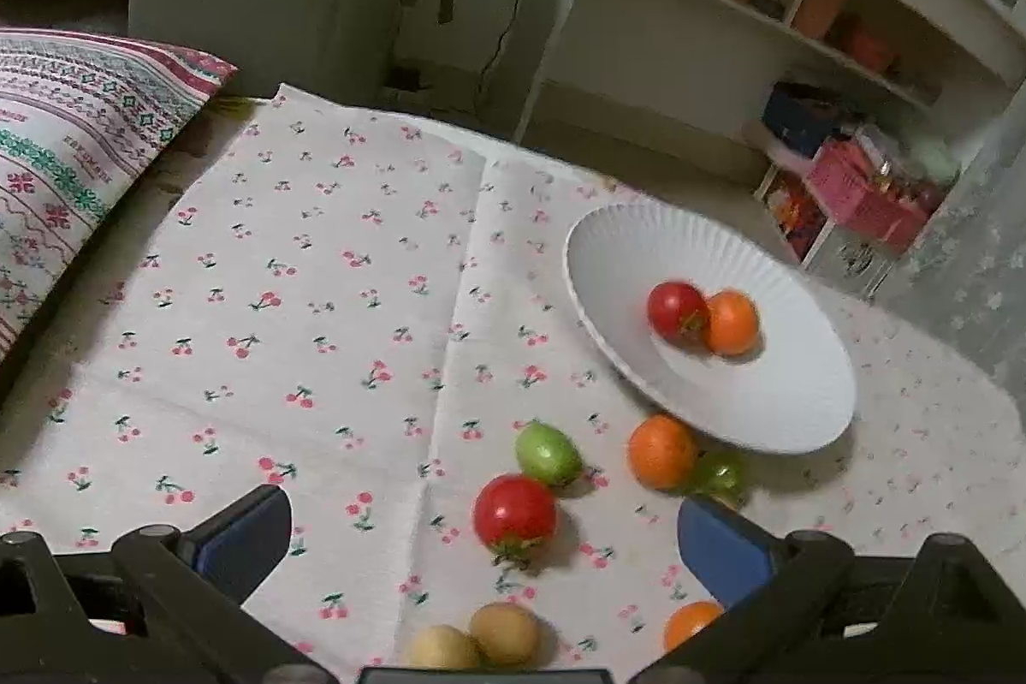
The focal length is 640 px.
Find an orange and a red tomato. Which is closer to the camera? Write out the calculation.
Orange: pixel (663, 453), depth ≈ 30.4 cm
Red tomato: pixel (515, 511), depth ≈ 25.5 cm
Compare the depths: 25.5 < 30.4
Closer: red tomato
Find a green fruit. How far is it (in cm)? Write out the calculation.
Pixel: (544, 449)
Edges: (516, 439), (581, 471)
Apparent size = √((581 - 516)² + (471 - 439)²) = 72 px
True size ≈ 3.4 cm
Depth = focal length · true size / apparent size = 640 · 3.4 / 72 = 30.2 cm
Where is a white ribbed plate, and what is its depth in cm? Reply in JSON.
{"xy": [791, 399], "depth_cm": 36.6}
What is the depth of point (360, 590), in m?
0.241
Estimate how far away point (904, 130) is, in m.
1.183
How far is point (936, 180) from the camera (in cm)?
107.2
